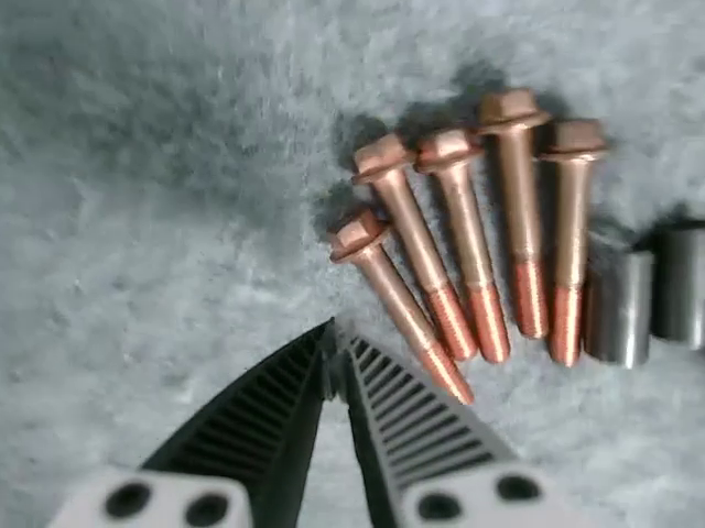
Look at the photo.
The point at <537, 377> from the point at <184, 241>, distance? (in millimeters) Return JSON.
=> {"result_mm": 123}
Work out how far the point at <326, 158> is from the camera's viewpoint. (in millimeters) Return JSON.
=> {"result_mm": 150}
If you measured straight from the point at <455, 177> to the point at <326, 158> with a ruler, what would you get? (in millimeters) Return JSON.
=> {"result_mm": 39}
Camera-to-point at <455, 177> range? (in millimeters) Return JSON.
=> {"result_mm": 140}
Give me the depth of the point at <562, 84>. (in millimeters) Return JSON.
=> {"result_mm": 143}
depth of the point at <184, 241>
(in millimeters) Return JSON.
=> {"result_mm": 157}
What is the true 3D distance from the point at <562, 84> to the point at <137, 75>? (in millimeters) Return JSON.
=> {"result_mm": 123}
